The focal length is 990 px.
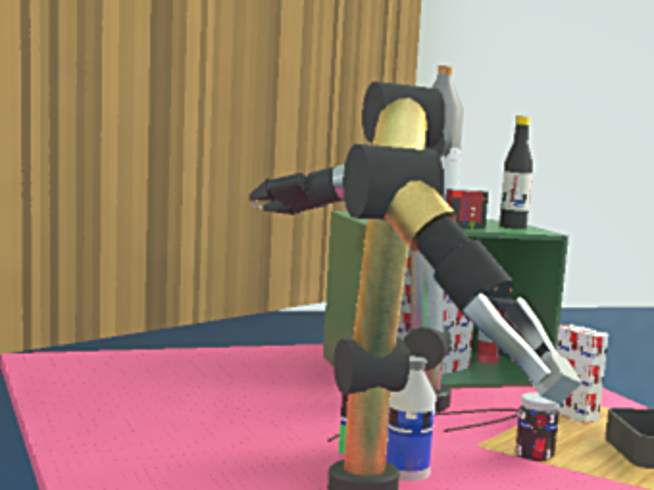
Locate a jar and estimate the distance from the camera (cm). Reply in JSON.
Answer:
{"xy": [537, 427], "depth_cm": 150.2}

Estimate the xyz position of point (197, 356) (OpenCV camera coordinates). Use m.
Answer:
(-0.265, 0.237, 2.115)

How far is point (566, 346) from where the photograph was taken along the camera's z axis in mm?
1769

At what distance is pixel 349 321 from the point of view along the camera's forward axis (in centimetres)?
197.3

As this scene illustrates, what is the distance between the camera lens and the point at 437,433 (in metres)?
1.645

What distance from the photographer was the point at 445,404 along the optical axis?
1.778 metres

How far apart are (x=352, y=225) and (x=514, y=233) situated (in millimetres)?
319

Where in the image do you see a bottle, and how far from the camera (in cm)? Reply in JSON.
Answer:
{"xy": [412, 425], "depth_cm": 139.8}

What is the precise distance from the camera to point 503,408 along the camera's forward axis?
179.8 cm

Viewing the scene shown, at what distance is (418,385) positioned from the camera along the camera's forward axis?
1.404m

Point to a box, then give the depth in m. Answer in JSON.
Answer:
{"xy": [587, 366], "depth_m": 1.727}

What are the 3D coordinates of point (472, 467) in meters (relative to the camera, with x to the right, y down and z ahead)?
(0.220, 0.342, 1.475)

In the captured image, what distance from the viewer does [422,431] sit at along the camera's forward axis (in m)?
1.403

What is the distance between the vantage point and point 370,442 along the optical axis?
132.3 cm

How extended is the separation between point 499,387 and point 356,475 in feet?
2.344
